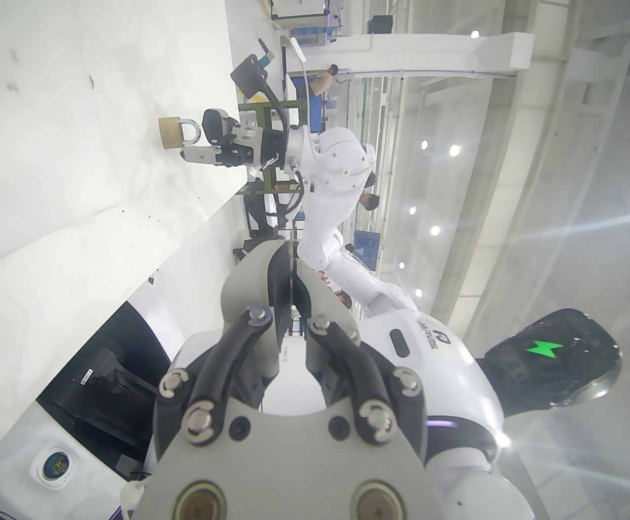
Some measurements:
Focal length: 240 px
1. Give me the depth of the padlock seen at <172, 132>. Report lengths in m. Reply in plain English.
About 0.36 m from the camera.
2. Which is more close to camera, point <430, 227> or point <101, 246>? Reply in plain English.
Going with point <101, 246>.
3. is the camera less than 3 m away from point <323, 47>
Nope
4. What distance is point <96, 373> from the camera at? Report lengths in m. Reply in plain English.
0.59 m, roughly.
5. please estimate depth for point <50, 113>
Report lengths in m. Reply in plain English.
Estimated at 0.19 m.
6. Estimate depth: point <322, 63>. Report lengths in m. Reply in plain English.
The depth is 4.14 m.
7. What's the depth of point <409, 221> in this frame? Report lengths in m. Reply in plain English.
Its depth is about 5.59 m.
